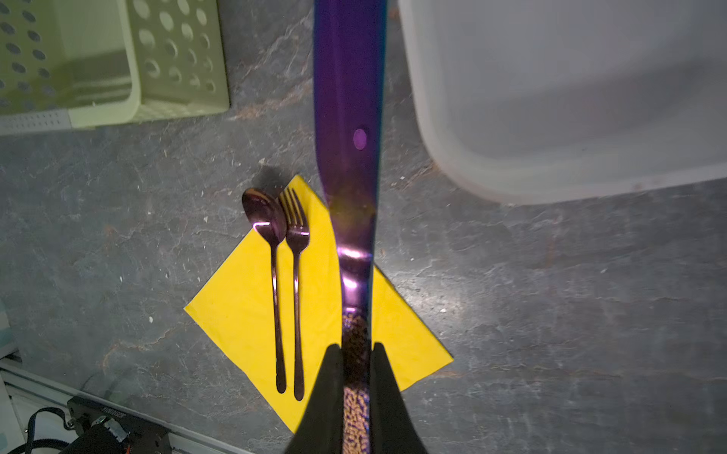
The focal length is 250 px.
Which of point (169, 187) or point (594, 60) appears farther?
point (169, 187)

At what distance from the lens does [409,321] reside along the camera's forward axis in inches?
8.58

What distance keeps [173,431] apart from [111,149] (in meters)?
0.36

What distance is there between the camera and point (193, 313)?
0.923ft

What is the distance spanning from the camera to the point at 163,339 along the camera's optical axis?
0.32m

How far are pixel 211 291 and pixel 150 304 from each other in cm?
10.7

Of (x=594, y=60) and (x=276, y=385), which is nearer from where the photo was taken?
(x=594, y=60)

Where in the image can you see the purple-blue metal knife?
(348, 98)

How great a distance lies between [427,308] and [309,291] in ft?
0.35

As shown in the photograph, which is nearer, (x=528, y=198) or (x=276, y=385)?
(x=528, y=198)

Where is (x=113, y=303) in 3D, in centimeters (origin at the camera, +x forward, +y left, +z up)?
(33.1, 31.7, -10.6)

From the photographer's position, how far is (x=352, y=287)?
80 mm

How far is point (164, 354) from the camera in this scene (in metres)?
0.32

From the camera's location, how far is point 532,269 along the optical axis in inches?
7.23

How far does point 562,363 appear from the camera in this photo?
192mm

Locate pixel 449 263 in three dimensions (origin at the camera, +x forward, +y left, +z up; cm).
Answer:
(19.9, -7.3, -3.4)

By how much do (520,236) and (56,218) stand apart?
526 millimetres

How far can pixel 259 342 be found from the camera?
27.0cm
